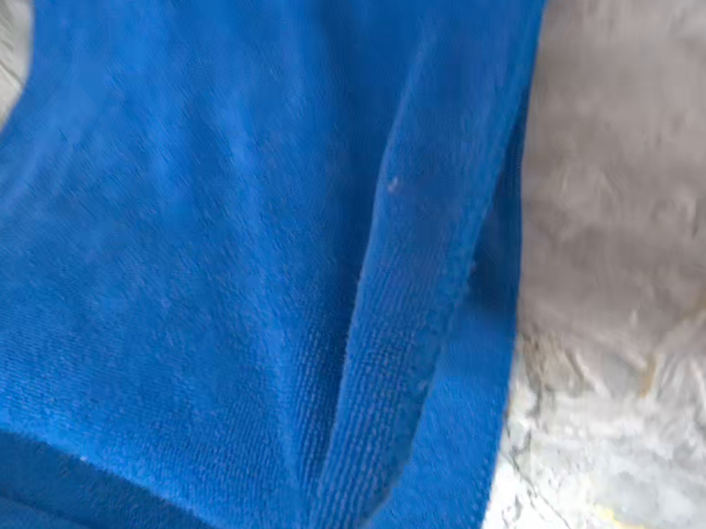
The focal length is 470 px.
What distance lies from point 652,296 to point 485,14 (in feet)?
0.342

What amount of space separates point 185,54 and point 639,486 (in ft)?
0.772

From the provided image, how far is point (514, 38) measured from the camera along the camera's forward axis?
0.546 feet

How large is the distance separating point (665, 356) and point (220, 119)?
179 mm

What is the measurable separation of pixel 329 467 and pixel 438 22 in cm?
14.7

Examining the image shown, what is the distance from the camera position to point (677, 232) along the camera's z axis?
0.158 meters

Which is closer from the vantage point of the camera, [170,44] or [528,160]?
[528,160]

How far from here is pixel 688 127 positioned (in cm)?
15.7

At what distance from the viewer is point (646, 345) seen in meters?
0.161

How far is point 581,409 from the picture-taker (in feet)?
0.551

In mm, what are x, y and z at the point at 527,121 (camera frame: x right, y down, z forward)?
(60, -47, 174)

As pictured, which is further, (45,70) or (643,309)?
(45,70)

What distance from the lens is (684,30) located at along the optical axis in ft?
0.516

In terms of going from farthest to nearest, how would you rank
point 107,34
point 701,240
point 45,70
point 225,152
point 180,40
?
1. point 45,70
2. point 107,34
3. point 180,40
4. point 225,152
5. point 701,240

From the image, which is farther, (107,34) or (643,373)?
(107,34)

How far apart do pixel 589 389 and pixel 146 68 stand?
0.224 meters

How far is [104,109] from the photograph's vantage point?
229 millimetres

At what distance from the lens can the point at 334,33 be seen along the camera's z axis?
0.587ft

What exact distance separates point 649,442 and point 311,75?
16.7 centimetres

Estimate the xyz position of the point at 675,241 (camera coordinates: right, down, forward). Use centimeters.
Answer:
(10.2, -0.6, 15.8)

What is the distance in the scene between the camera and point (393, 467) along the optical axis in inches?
3.66

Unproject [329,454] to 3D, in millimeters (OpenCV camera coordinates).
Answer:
(-5, 36, 92)

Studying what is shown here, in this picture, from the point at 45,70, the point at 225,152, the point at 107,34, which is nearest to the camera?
the point at 225,152
